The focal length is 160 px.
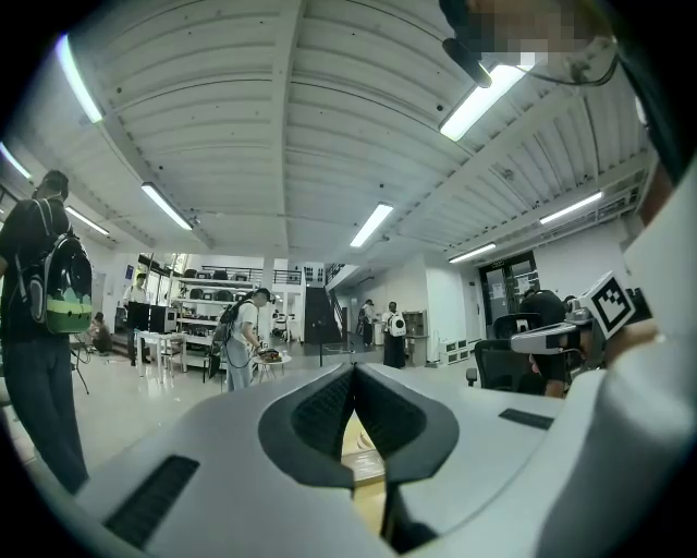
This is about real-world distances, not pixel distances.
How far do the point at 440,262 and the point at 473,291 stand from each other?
5.187 ft

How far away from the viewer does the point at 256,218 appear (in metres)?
2.63

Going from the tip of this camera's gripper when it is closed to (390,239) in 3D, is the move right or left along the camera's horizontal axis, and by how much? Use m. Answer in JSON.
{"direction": "right", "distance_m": 0.741}

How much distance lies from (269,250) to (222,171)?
2.33m

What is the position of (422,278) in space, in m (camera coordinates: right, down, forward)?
(1.787, -0.073, 3.958)

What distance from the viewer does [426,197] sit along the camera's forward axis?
2.18m

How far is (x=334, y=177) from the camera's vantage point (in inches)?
73.97

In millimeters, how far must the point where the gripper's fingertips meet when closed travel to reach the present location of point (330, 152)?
2042

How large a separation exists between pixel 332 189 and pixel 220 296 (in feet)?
10.02

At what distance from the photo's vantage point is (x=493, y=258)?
3.77 meters

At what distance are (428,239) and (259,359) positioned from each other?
387.4 cm

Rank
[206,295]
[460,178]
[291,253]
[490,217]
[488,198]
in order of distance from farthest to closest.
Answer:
[291,253]
[206,295]
[490,217]
[488,198]
[460,178]

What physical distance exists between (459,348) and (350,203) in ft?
13.04

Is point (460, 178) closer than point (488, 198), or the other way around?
point (460, 178)

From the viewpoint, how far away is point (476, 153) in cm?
131.4

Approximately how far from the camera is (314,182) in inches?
76.75

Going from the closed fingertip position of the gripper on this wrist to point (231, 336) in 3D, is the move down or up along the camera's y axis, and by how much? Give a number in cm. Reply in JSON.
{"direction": "down", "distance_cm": 54.0}

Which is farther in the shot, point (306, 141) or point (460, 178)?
point (460, 178)

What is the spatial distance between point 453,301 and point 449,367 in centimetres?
176.9

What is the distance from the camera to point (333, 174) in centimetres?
183.7

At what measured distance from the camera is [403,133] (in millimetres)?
1267

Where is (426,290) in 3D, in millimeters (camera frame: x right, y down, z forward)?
(1838, 223, 3812)

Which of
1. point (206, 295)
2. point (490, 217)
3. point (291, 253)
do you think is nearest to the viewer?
point (490, 217)

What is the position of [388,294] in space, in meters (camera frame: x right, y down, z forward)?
(1.160, 0.423, 5.056)

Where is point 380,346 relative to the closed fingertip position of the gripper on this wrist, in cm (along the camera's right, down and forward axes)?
(88.7, 191.8, 465.8)

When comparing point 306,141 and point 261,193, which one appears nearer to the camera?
point 306,141

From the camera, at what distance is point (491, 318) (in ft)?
13.42
